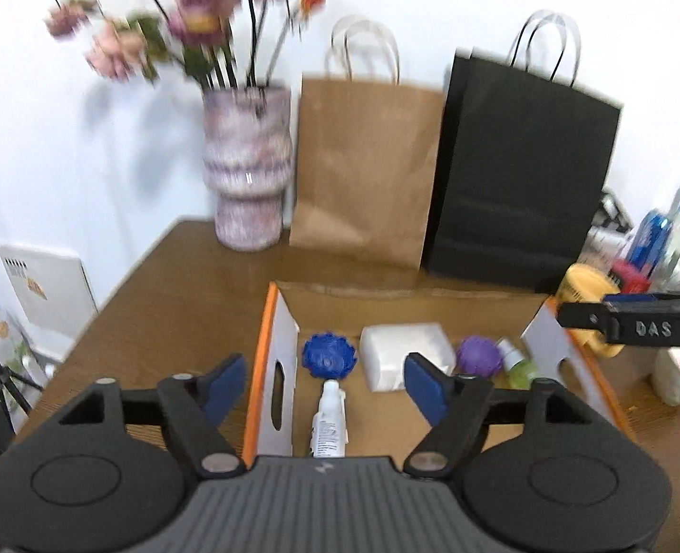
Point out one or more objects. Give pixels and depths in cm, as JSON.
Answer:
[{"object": "box", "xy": [276, 359], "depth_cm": 30.0}]

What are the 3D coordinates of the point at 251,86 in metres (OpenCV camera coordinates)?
(-0.112, -0.245, 0.402)

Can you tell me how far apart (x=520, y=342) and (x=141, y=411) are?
44.0 cm

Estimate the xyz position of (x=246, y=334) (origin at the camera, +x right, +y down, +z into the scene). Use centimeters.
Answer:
(-10.7, 6.6, 39.1)

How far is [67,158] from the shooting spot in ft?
1.867

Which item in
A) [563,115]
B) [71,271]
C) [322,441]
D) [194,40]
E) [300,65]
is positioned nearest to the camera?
[322,441]

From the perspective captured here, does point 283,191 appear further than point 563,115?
Yes

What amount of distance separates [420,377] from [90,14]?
57.0cm

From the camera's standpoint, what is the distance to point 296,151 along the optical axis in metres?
0.525

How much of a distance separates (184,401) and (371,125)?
1.508ft

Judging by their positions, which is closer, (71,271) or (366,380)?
(366,380)

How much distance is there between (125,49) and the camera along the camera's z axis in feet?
0.919

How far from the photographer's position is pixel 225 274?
48.0 cm

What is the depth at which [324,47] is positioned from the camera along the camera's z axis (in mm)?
451

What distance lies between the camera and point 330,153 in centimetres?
49.7

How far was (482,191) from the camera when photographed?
17.77 inches

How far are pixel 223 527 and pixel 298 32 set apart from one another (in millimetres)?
566

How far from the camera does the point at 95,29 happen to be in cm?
41.6
